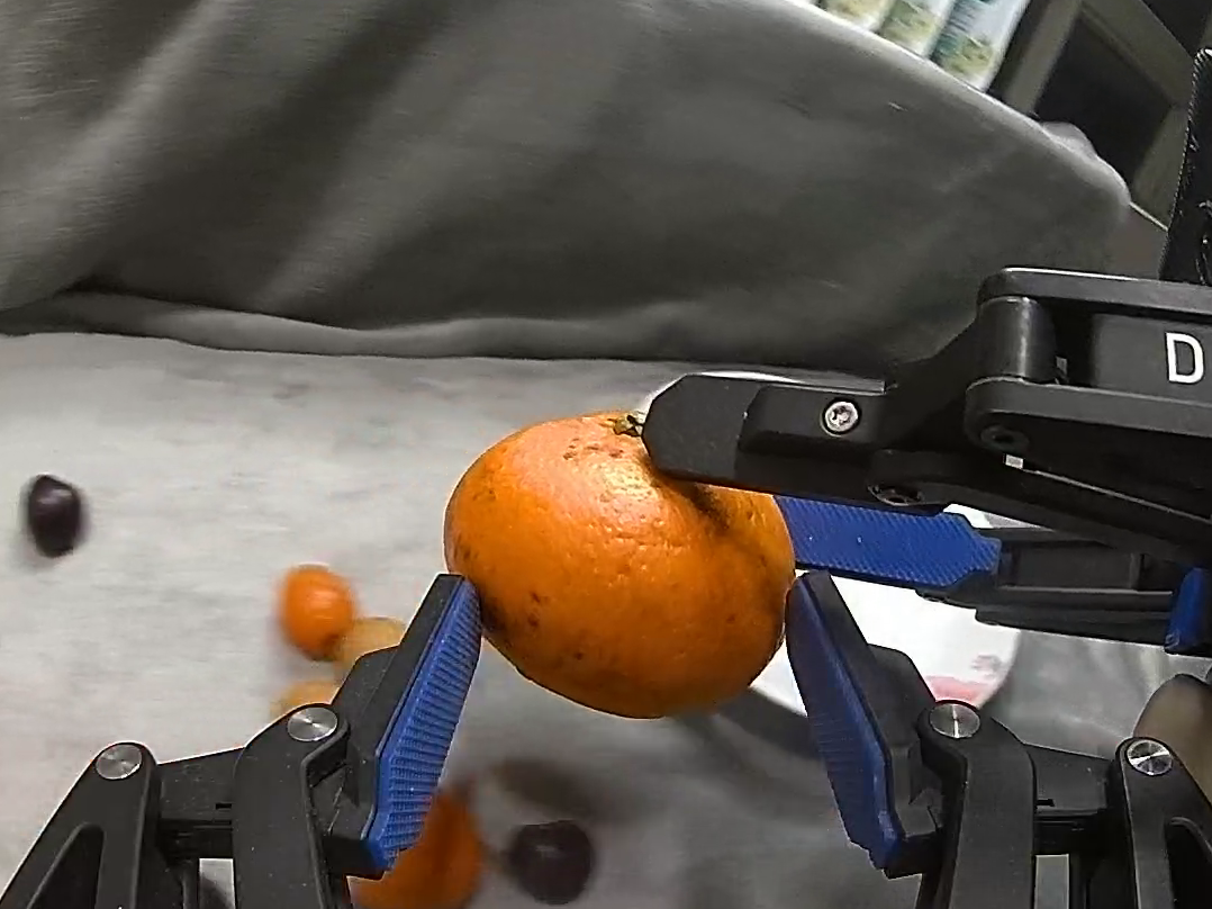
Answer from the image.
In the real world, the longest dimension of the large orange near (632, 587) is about 2.6 in.
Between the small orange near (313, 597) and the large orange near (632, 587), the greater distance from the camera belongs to the small orange.
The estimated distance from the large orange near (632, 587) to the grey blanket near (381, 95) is 8.7 in.
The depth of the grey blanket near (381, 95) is 9.4 in.
